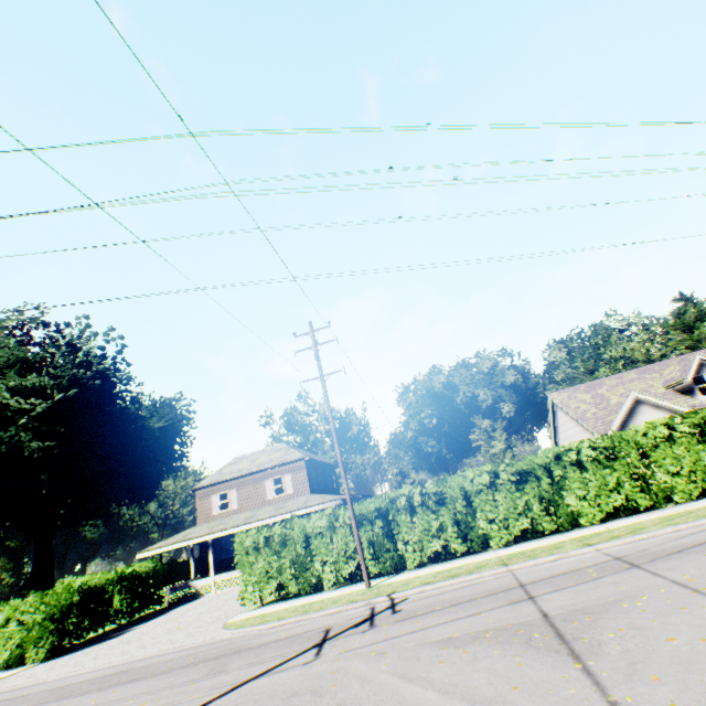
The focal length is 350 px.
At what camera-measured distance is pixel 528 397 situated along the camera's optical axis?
75.8 meters

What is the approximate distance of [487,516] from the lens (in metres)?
14.9

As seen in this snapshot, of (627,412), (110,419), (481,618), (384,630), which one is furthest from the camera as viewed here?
(110,419)

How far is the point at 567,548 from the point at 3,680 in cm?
2309

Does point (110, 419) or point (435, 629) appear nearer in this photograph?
point (435, 629)

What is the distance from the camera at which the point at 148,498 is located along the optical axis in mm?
50594

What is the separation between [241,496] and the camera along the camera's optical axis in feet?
98.7

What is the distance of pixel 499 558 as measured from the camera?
1266 centimetres

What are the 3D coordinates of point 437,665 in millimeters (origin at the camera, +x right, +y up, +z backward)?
(1517, -5620, -6344)

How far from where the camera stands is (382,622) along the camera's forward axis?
31.2 feet

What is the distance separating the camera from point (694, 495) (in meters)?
14.4

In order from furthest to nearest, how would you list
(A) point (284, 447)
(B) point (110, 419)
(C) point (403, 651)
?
(B) point (110, 419), (A) point (284, 447), (C) point (403, 651)

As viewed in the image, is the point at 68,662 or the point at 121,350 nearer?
the point at 68,662

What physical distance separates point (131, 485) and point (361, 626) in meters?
58.5

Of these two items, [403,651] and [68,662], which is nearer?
[403,651]

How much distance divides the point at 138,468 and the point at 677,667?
55.8 m

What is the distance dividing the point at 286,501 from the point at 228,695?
22149 mm

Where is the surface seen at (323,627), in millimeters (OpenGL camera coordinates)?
(-871, -8166, -10516)

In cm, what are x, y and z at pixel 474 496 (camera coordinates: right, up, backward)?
(530, -626, -1535)

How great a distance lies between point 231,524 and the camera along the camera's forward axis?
1061 inches

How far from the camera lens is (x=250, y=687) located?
7.55 m

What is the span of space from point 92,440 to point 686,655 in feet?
187

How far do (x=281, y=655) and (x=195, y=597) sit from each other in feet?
71.3
